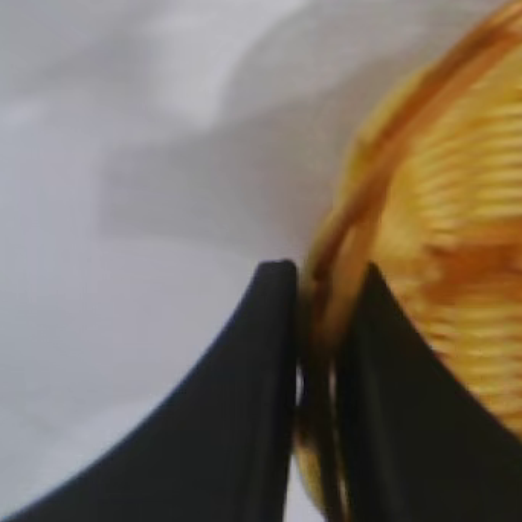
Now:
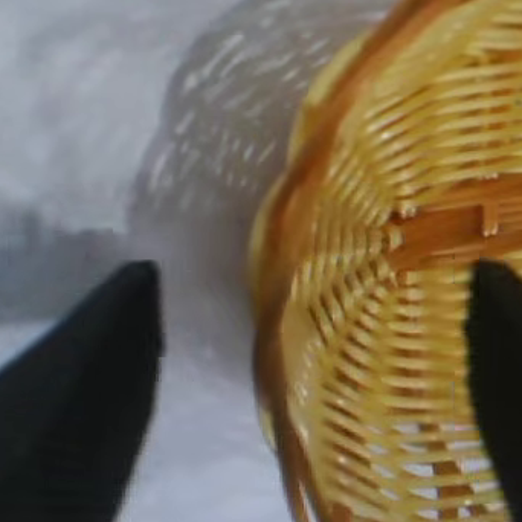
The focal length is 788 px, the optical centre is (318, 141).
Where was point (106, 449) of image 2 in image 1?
on the gripper
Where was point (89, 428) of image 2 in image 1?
on the gripper
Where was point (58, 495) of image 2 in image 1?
on the gripper
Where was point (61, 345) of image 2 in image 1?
on the gripper
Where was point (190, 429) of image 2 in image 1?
out of view
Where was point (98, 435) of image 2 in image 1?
on the gripper
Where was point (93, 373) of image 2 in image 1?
on the gripper
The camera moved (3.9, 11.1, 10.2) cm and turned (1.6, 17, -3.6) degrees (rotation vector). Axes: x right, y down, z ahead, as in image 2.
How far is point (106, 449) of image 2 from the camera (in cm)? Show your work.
Same point in image 1: it moves with the camera, so can't triangulate
Depth by eye ≈ 9.7 cm
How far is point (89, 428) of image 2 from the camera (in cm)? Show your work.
Same point in image 1: it moves with the camera, so can't triangulate
Depth by eye ≈ 9.0 cm
